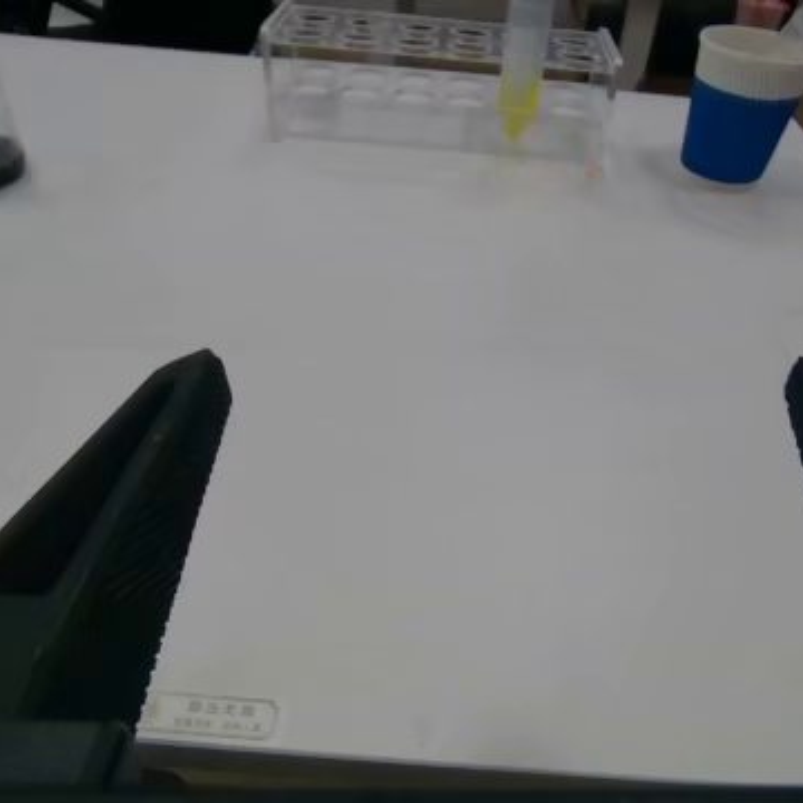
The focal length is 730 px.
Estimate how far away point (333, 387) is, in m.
0.327
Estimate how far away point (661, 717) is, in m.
0.225
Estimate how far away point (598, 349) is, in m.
0.362
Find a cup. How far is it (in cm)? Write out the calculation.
Pixel: (759, 65)
Edge pixels: (693, 98), (792, 114)
Span in pixels = √((792 − 693)² + (114 − 98)²) = 100 px
Actual span ≈ 6.3 cm
Distance from the camera = focal length × actual span ÷ span in pixels = 730 × 6.3 ÷ 100 = 46.0 cm
